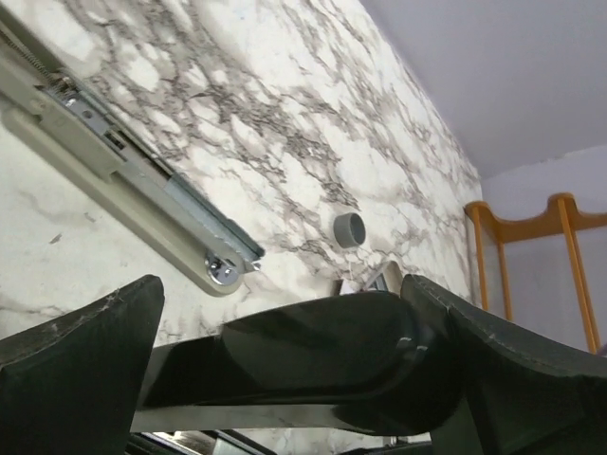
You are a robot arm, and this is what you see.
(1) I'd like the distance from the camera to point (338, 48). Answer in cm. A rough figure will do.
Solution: Its depth is about 48 centimeters.
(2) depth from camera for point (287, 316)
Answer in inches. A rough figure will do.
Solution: Point (287, 316) sits about 4 inches away.
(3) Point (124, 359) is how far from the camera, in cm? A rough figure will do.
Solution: That's 11 centimeters.
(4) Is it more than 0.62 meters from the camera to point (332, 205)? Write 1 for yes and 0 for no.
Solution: 0
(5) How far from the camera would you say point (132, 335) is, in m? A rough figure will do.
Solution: Estimated at 0.12 meters.
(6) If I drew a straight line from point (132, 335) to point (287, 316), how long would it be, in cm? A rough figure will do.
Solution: About 5 centimeters.
